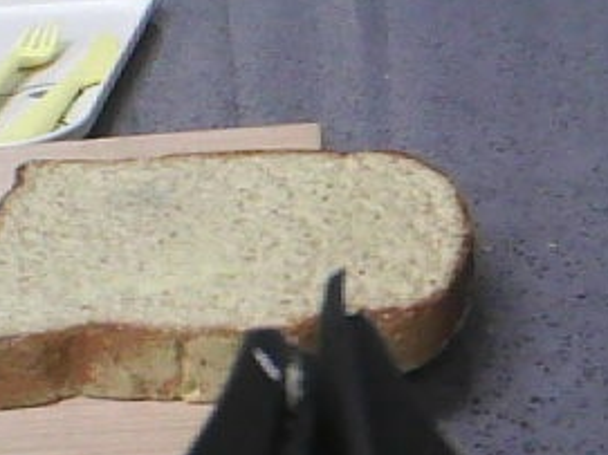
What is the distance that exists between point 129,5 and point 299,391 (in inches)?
23.12

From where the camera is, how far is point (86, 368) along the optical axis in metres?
0.28

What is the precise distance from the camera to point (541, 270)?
349 mm

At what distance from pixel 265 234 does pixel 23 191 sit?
8.9 centimetres

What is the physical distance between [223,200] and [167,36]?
0.31m

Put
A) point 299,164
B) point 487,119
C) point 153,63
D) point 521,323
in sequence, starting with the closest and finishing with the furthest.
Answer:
point 521,323 → point 299,164 → point 487,119 → point 153,63

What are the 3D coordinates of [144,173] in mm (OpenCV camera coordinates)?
(-51, -17, 353)

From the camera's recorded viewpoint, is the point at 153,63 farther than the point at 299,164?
Yes

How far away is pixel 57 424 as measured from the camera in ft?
0.89

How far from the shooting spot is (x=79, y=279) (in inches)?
11.58

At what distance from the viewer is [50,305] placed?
283mm

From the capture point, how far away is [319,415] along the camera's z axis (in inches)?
3.81

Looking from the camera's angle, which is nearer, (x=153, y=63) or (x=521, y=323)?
(x=521, y=323)

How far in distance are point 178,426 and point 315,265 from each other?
0.05m

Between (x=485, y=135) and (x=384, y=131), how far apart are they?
0.140ft

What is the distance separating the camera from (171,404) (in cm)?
27.3

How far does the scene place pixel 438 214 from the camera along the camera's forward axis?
1.026ft

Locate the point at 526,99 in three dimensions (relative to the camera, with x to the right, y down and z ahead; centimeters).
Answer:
(9.8, -5.6, 48.4)

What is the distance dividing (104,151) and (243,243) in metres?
0.14

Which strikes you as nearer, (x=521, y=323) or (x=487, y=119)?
(x=521, y=323)

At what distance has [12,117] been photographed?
501 millimetres

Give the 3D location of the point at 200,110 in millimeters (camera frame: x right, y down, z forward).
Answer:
(-48, -54, 505)

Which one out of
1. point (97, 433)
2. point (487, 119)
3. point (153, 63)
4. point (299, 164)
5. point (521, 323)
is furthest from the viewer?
point (153, 63)
